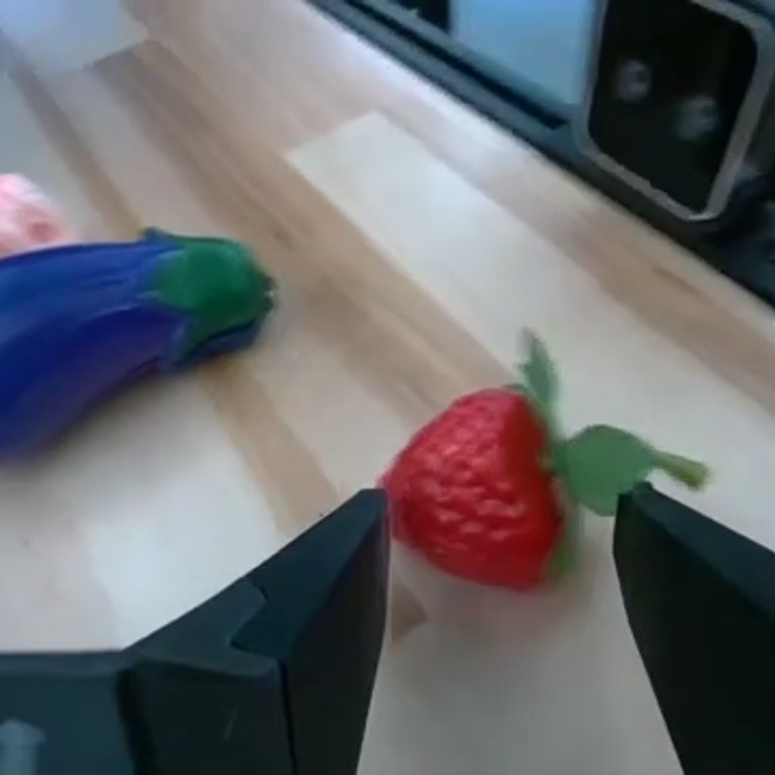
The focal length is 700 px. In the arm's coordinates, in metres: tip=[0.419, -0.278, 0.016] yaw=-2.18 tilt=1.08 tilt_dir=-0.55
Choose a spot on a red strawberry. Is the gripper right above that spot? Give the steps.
Red strawberry: at (472, 485)
Where the gripper would land: (497, 515)
Offset right in the picture ~ -0.003 m
Offset up in the picture ~ 0.003 m
Picture right, in the arm's axes = (cos(yaw), sin(yaw)) = (cos(-2.18), sin(-2.18)) = (-0.572, -0.820)
Picture up, in the arm's axes = (-sin(yaw), cos(yaw)) = (0.820, -0.572)
Move = offset right * picture right + offset up * picture up = -0.003 * (-0.572, -0.820) + 0.003 * (0.820, -0.572) = (0.004, 0.001) m
Target = tip + move = (0.419, -0.278) + (0.004, 0.001) = (0.423, -0.277) m
Distance to move = sqrt(0.004**2 + 0.001**2) = 0.004 m
Lined up (within 0.02 m)? 0.004 < 0.02, so yes
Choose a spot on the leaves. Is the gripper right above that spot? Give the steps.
Leaves: at (603, 457)
Where the gripper would land: (497, 515)
Offset right in the picture ~ 0.018 m
Offset up in the picture ~ 0.010 m
Picture right, in the arm's axes = (cos(yaw), sin(yaw)) = (cos(-2.18), sin(-2.18)) = (-0.572, -0.820)
Picture up, in the arm's axes = (-sin(yaw), cos(yaw)) = (0.820, -0.572)
Move = offset right * picture right + offset up * picture up = 0.018 * (-0.572, -0.820) + 0.010 * (0.820, -0.572) = (-0.002, -0.020) m
Target = tip + move = (0.419, -0.278) + (-0.002, -0.020) = (0.417, -0.298) m
Distance to move = sqrt((-0.002)**2 + (-0.020)**2) = 0.02010 m
Lined up (within 0.02 m)? 0.02010 >= 0.02, so no
